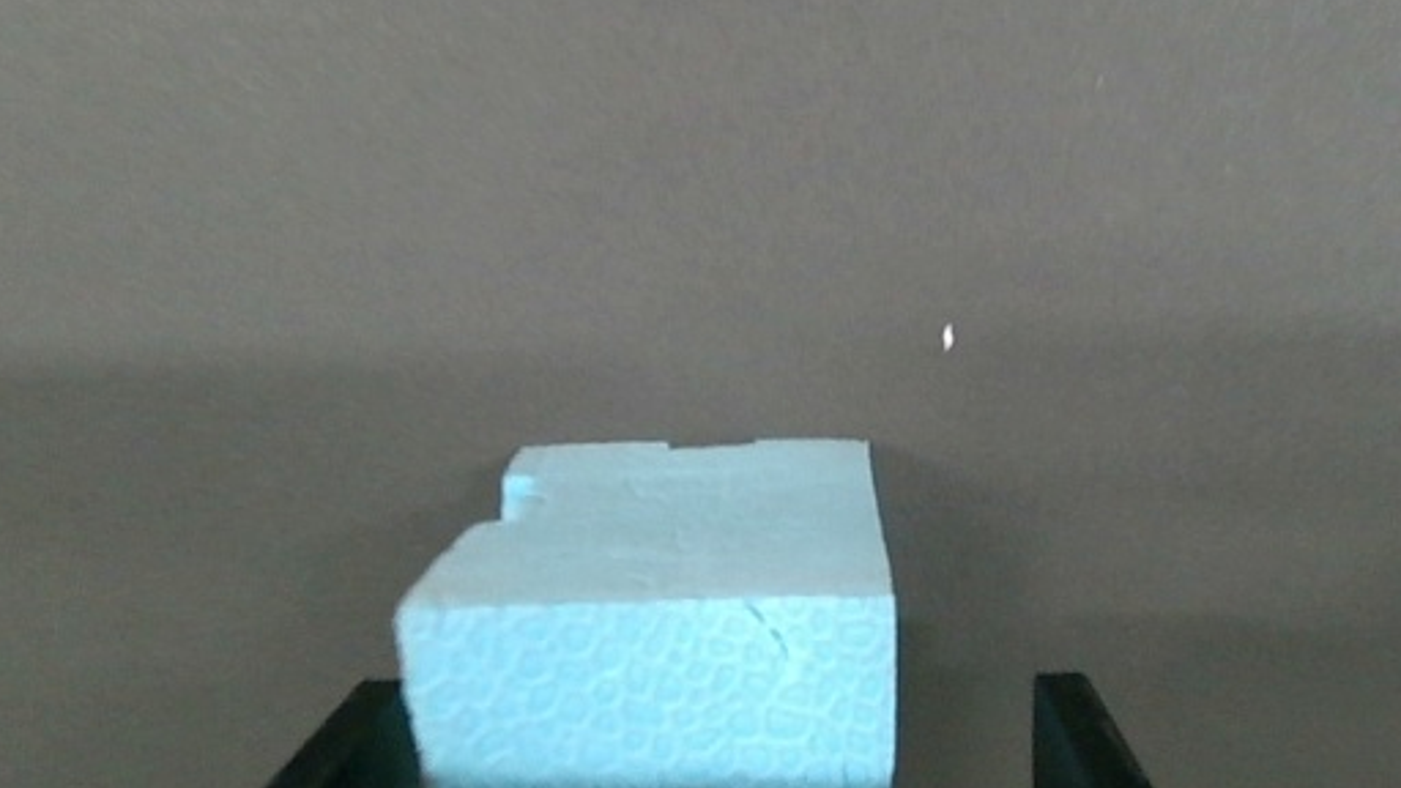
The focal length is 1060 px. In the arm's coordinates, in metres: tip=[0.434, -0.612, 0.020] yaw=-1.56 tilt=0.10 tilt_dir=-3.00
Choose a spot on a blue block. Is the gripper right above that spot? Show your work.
Blue block: at (655, 729)
Spot straight below the gripper: (730, 746)
Error right in the image ≈ -0.007 m
Error up in the image ≈ 0.022 m
Image right, in the arm's axes = (cos(yaw), sin(yaw)) = (cos(-1.56), sin(-1.56)) = (0.011, -1.000)
Image up, in the arm's axes = (-sin(yaw), cos(yaw)) = (1.000, 0.011)
Move = error right × image right + error up × image up = -0.007 × (0.011, -1.000) + 0.022 × (1.000, 0.011) = (0.022, 0.007) m
Goal = tip + move = (0.434, -0.612) + (0.022, 0.007) = (0.456, -0.605) m
Distance to move = √(0.022² + 0.007²) = 0.023 m
Lined up (within 0.02 m)? 0.023 ≥ 0.02, so no
